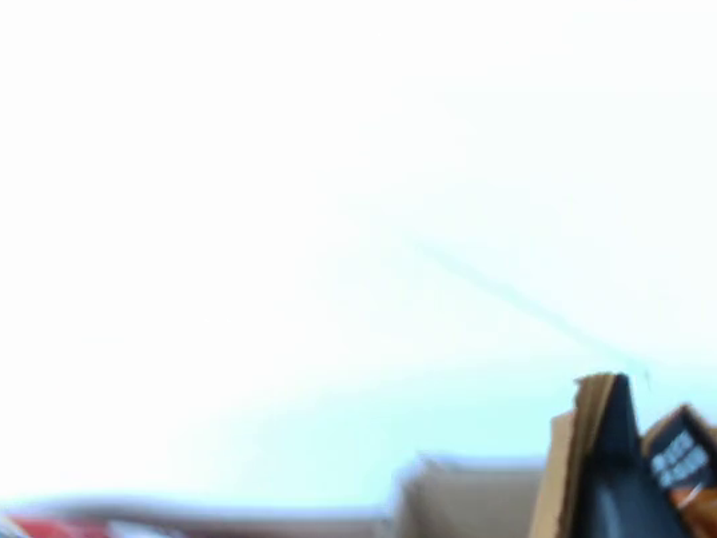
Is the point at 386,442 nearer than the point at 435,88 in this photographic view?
No

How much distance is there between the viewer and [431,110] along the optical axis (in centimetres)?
23.7

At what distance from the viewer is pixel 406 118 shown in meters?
0.240

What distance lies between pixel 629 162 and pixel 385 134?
71 mm

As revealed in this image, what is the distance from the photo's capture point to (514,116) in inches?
9.16

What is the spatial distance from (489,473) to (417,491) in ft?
0.092

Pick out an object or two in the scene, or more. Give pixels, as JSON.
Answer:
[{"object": "snack packet", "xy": [700, 486]}]

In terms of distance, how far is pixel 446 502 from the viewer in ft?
0.908

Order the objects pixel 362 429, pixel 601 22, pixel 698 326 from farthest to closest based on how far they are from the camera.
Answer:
pixel 362 429 → pixel 698 326 → pixel 601 22

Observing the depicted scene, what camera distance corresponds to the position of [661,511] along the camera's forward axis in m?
0.095

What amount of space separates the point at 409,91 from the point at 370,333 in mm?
93

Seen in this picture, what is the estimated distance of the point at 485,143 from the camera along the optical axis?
242 mm

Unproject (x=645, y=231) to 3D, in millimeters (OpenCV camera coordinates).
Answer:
(85, -11, 242)

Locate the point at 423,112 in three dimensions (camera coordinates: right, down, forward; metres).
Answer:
(0.019, -0.046, 0.238)

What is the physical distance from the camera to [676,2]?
8.10 inches

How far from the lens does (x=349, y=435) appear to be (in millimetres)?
320

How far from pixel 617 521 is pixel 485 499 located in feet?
0.602

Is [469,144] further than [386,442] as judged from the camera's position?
No
